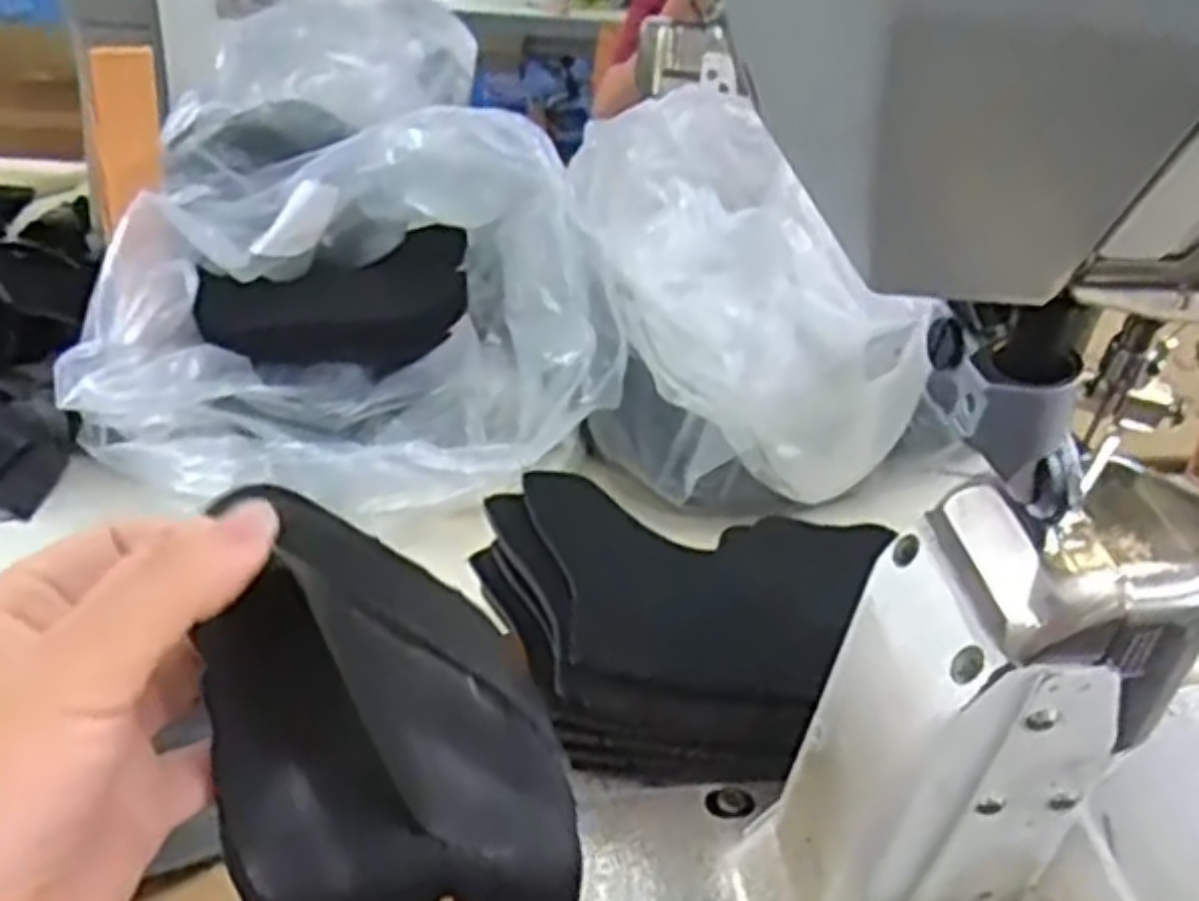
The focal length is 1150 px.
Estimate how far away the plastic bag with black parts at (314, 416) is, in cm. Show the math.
Opposite edges: (57, 359), (625, 359)
Real size ≈ 27.9 cm
Size in the image = 625 − 57 = 568 px
Distance = focal length × real size ÷ size in the image = 1150 × 27.9 ÷ 568 = 56.5 cm
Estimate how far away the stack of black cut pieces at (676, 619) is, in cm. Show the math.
Opposite edges: (469, 559), (878, 559)
Real size ≈ 15.0 cm
Size in the image = 878 − 469 = 409 px
Distance = focal length × real size ÷ size in the image = 1150 × 15.0 ÷ 409 = 42.2 cm
